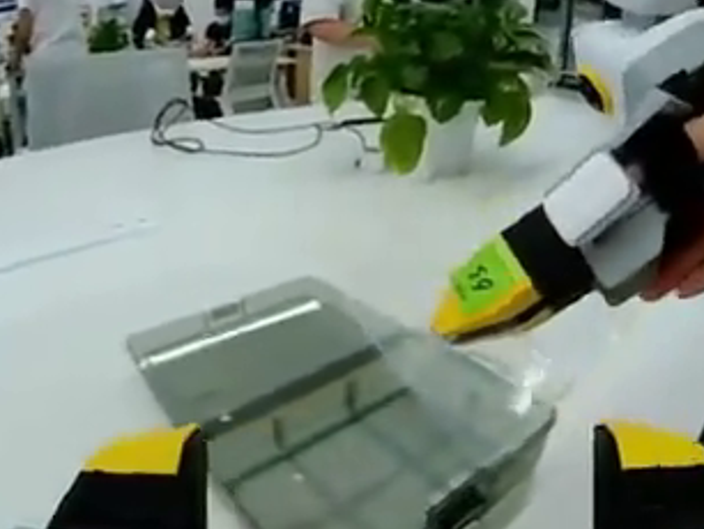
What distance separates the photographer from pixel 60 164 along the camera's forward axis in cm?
80.1

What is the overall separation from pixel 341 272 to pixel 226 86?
107.54 inches

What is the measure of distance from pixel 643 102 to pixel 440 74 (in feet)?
1.761

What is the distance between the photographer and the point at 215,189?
674 millimetres

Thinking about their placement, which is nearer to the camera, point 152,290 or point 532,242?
point 532,242

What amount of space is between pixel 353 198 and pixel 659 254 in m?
0.516

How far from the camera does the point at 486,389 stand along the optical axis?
10.51 inches

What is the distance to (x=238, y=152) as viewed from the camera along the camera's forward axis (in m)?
0.861

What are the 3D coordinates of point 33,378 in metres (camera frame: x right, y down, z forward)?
(-0.242, 0.091, 0.303)

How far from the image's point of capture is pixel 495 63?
2.036 ft

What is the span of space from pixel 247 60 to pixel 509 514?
306.8cm

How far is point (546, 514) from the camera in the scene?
22.2cm

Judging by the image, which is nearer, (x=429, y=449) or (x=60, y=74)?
(x=429, y=449)

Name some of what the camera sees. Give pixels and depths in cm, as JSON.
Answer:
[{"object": "box", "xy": [350, 454], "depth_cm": 26.9}]

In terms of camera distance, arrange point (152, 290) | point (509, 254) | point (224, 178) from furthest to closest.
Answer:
point (224, 178)
point (152, 290)
point (509, 254)

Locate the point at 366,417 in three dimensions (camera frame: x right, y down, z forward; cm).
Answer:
(0.8, 9.7, 29.5)

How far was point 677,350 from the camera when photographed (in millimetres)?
336

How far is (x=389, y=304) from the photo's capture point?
1.365 feet
